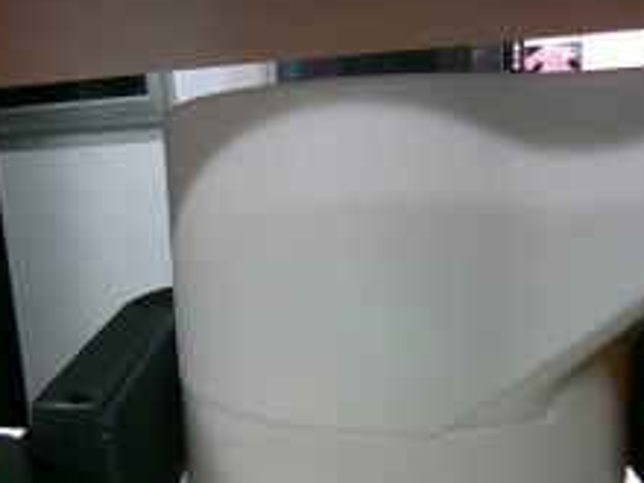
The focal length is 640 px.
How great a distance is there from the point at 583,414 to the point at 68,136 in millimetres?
1501

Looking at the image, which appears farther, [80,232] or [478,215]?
[80,232]

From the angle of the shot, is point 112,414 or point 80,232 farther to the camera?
point 80,232

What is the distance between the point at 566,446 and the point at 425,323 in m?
0.02

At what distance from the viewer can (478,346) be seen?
6.2 centimetres

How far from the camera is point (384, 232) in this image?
2.38 inches

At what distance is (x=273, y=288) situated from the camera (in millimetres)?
65

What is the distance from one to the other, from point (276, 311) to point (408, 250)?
15mm

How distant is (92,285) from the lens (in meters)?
1.48

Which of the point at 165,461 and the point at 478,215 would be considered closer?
the point at 478,215

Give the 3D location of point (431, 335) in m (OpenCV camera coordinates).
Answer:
(0.011, 0.009, 0.061)

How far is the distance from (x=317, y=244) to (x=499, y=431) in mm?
27

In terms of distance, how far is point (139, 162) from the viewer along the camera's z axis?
139.6cm

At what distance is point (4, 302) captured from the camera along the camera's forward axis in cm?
146.0

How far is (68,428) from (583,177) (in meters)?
0.06

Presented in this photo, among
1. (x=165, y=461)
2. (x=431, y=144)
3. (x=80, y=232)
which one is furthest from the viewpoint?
(x=80, y=232)

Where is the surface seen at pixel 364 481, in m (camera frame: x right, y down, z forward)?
(0.004, 0.025, 0.064)

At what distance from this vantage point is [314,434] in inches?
2.57

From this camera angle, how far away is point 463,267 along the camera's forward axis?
0.06m

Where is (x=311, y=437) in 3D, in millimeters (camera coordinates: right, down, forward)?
(-1, 21, 65)

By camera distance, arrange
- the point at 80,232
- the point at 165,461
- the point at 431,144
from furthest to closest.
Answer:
the point at 80,232
the point at 165,461
the point at 431,144

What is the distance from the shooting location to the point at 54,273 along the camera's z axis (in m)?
1.50
